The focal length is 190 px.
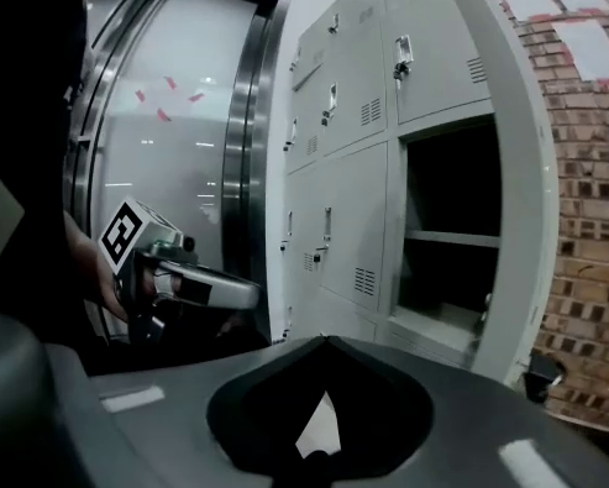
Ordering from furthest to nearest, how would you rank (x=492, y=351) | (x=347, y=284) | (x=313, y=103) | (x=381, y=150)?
(x=313, y=103)
(x=347, y=284)
(x=381, y=150)
(x=492, y=351)

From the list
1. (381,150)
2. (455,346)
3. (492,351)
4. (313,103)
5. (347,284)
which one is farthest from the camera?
(313,103)

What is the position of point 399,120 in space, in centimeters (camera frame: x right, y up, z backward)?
(20.3, 28.0, -34.1)

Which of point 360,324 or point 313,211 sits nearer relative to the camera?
point 360,324

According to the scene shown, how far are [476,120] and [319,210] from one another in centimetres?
49.0

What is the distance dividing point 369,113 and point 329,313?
60.8 cm

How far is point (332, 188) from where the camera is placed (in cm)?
55.7

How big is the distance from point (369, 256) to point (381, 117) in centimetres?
34.5

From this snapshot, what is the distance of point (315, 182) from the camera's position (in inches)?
25.20

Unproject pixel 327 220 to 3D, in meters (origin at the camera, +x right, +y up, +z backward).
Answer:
(0.073, 0.075, -0.582)

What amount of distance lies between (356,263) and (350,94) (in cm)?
51.2

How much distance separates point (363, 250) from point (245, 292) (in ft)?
1.14

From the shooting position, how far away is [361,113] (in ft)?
1.45

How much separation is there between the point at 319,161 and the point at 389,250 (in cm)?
40.9

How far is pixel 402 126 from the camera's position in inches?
13.26

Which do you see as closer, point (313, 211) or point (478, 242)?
point (478, 242)

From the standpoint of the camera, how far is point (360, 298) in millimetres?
464

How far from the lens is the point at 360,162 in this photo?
1.484ft

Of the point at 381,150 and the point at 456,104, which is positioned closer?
the point at 456,104

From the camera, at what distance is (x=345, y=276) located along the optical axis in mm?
514

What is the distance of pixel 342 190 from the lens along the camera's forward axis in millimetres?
516

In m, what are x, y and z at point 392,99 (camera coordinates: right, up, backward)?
(0.196, 0.349, -0.351)

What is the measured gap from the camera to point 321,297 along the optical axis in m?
0.62
